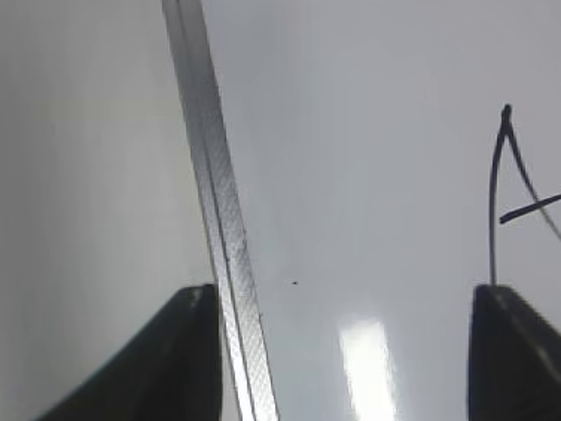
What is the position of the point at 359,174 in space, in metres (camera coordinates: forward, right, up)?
(0.358, 0.039, 0.017)

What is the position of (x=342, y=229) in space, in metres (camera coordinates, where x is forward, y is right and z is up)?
(0.359, 0.031, -0.009)

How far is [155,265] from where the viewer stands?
1.186ft

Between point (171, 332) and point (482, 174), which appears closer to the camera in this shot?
point (171, 332)

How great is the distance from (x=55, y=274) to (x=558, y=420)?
12.23 inches

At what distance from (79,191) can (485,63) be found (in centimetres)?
20.9

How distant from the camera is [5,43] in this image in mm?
351

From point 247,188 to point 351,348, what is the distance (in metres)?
0.093

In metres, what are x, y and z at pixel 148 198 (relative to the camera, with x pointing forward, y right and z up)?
(0.359, -0.064, 0.006)

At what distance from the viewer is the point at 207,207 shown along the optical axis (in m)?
0.357

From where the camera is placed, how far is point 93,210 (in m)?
0.358

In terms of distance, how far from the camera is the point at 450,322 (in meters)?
0.365

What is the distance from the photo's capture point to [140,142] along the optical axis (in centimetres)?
35.7

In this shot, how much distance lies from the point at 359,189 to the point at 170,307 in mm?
255

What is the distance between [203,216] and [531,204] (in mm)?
164

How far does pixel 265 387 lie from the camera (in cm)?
36.3

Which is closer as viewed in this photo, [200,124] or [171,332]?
[171,332]

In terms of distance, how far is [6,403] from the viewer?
1.188 ft

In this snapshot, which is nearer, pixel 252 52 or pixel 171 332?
pixel 171 332

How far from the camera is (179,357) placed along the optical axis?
3.78 inches

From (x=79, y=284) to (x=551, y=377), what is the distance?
0.987 feet
